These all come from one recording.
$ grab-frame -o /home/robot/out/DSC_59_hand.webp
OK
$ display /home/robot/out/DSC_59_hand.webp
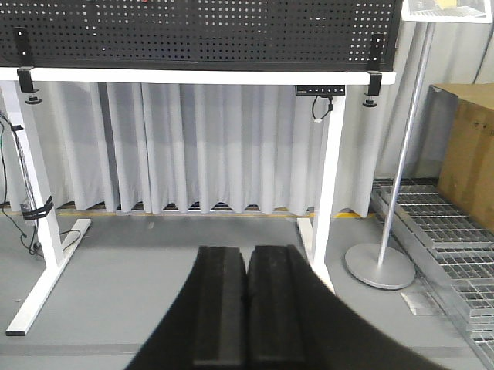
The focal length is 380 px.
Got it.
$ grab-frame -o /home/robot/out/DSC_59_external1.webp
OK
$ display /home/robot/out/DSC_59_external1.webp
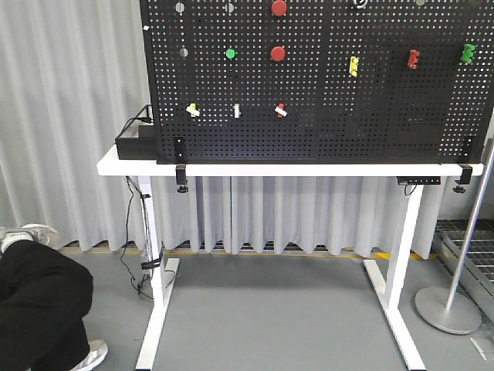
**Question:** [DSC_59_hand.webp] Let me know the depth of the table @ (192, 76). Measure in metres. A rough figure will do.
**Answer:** ~1.0 meters

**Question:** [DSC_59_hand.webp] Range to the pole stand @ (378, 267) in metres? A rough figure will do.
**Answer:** ~1.6 meters

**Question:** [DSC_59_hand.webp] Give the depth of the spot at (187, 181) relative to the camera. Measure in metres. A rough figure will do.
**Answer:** ~1.9 meters

